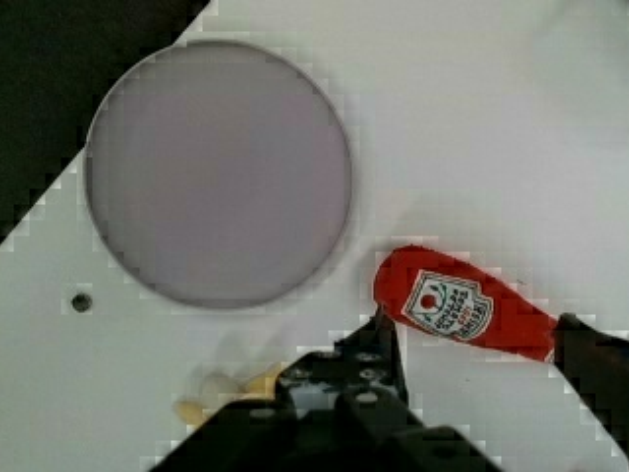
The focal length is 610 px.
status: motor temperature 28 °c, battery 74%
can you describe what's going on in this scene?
a black gripper is reaching over a white surface, next to a red item with a ketchup-style label. a large round grey disc sits nearby, and some small yellow and white things are partly hidden behind the gripper. the top left corner is dark.
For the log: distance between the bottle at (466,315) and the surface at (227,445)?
I'd say 46.5 cm.
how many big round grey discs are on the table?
there is one big round grey disc.
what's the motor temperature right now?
28 °c
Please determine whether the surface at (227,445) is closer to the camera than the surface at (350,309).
Yes.
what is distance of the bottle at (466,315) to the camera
Roughly 53.6 cm from the viewpoint.
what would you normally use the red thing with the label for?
adding ketchup to food
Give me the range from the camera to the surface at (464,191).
About 57.4 cm.
